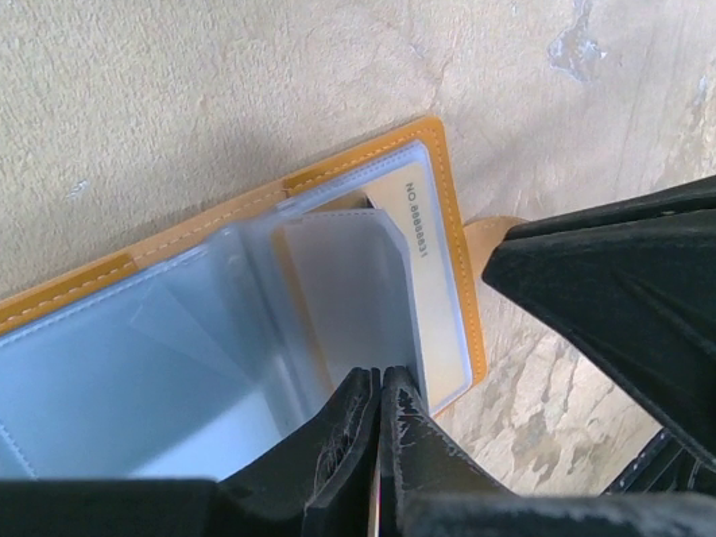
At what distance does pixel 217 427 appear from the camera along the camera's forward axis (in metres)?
0.161

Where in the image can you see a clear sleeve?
(351, 292)

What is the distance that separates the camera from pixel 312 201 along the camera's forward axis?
0.163 m

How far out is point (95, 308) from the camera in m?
0.136

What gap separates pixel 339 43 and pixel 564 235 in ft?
0.258

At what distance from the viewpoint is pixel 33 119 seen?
0.402ft

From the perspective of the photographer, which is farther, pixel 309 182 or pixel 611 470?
pixel 611 470

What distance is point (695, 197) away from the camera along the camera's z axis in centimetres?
13.1

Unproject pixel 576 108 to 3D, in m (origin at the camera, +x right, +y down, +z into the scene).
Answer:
(0.087, -0.064, 0.225)

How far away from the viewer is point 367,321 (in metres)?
0.150

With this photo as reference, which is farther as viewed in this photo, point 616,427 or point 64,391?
point 616,427

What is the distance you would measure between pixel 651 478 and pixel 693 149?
7.91 inches

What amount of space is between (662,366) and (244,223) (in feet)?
0.366

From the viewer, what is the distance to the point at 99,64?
0.127m

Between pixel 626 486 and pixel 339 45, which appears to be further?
pixel 626 486

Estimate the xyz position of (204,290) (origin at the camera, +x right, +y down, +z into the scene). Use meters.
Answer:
(-0.038, 0.006, 0.150)

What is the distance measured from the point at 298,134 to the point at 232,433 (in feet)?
0.277

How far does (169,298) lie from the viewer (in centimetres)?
14.5
